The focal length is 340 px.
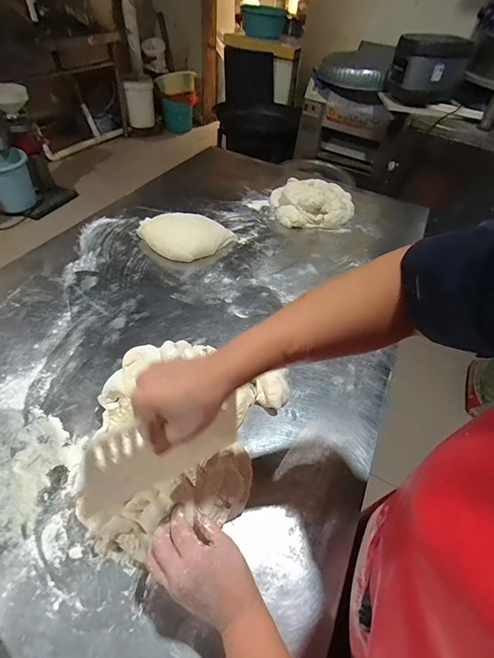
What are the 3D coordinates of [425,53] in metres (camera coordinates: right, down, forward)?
(0.503, -0.775, 0.963)

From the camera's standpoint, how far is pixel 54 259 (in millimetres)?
691

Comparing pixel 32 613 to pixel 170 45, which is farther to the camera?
pixel 170 45

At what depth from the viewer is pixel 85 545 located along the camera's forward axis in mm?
392

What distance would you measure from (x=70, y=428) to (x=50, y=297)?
0.271 m

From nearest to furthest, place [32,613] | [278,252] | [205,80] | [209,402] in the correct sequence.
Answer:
[209,402], [32,613], [278,252], [205,80]

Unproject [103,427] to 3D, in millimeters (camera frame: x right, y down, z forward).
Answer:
(-198, 136, 471)

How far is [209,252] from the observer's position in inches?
30.02

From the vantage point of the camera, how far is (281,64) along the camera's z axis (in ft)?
5.047

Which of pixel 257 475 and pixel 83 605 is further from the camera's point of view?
pixel 257 475

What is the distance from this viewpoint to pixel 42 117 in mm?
1824

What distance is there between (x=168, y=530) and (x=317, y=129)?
69.21 inches

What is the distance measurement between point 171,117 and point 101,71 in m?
0.497

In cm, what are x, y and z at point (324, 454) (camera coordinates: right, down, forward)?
(11.1, 17.8, 48.6)

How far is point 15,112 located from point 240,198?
4.054 ft

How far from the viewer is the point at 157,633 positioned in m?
0.346

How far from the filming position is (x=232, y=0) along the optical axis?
5.636 ft

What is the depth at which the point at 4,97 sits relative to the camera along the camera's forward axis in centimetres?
140.1

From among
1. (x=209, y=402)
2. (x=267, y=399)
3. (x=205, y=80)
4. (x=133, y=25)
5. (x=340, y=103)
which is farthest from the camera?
(x=205, y=80)

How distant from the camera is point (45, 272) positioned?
0.660 meters

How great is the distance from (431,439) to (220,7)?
214.8 centimetres

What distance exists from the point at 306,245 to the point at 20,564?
0.811m

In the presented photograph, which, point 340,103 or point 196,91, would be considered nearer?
point 340,103
